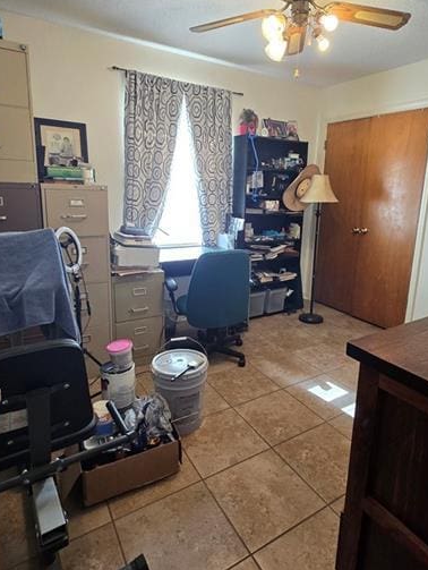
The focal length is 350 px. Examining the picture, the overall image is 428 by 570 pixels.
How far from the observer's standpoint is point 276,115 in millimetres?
3631

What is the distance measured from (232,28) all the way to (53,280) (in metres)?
2.17

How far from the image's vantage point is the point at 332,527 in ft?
4.94

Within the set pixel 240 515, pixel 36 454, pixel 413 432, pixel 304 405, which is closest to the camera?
pixel 413 432

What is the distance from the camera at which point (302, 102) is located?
12.3ft

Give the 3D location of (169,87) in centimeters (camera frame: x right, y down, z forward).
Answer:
(-38, -173, 298)

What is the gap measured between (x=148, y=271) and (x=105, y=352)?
0.68 metres

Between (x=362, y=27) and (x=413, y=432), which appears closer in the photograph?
(x=413, y=432)

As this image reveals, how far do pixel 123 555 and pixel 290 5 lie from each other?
8.54 feet

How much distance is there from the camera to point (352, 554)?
3.44ft

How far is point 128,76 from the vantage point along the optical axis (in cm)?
281

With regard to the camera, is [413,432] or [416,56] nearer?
[413,432]

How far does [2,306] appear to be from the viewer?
5.56 feet

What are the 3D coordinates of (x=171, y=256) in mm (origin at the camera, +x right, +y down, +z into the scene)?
(-360, -266, 3131)

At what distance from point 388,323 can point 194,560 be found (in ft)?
9.17

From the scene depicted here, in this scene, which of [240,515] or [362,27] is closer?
[240,515]

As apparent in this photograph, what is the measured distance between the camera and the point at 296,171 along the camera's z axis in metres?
3.74

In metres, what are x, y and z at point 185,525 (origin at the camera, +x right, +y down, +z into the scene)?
(-0.11, 1.00, 1.55)

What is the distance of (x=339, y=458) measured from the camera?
6.11ft

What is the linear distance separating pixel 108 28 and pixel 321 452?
3223 millimetres

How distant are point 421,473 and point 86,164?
277 centimetres

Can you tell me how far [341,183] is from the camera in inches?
145

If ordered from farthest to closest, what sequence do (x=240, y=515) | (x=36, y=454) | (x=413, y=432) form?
(x=240, y=515)
(x=36, y=454)
(x=413, y=432)
